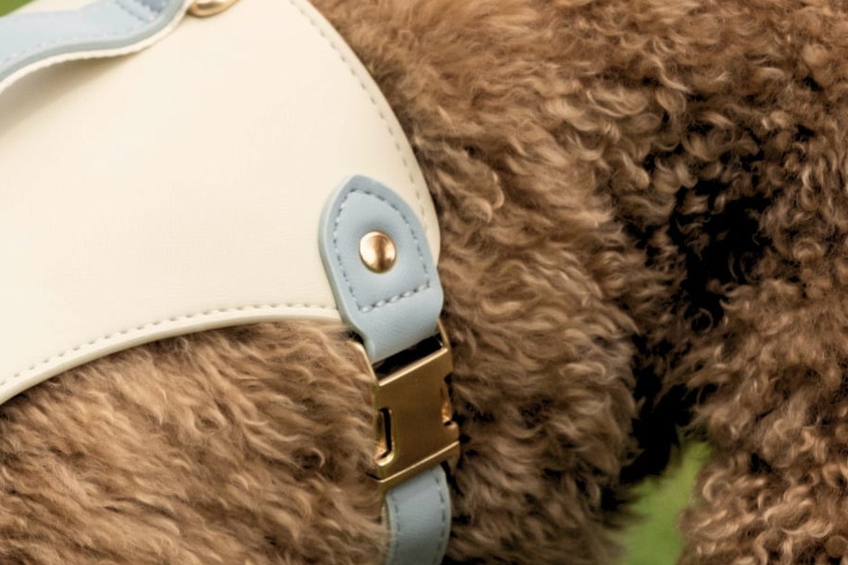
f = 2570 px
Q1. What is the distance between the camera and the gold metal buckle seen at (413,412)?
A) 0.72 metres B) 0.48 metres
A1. A

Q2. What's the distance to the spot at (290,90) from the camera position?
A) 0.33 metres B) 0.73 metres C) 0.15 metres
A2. B

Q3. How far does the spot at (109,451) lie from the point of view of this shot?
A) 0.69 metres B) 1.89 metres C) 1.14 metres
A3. A

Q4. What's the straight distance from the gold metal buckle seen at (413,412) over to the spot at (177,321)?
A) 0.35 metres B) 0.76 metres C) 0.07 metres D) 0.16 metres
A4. C

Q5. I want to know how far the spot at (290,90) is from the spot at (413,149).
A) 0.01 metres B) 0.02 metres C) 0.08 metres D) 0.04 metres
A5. D

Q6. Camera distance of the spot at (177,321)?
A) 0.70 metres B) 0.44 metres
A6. A

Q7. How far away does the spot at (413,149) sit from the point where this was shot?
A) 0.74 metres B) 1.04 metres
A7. A

